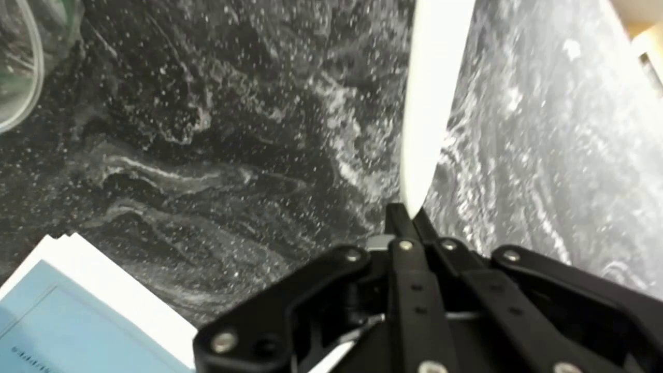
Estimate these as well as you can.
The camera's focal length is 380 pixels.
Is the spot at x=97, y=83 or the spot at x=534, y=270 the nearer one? the spot at x=534, y=270
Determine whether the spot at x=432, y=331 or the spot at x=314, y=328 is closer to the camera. the spot at x=432, y=331
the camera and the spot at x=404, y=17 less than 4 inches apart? no
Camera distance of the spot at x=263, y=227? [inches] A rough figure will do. 11 inches
